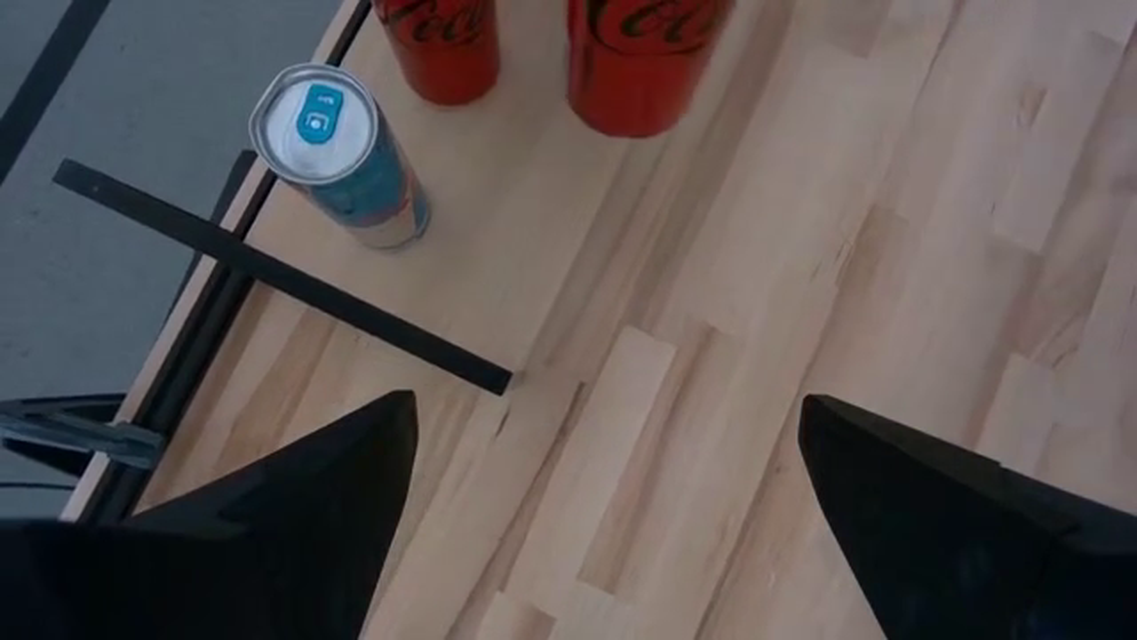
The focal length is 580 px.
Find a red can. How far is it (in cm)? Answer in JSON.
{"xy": [439, 29], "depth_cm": 29.0}
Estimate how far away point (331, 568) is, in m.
0.071
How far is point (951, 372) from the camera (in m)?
0.424
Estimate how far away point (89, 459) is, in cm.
38.0
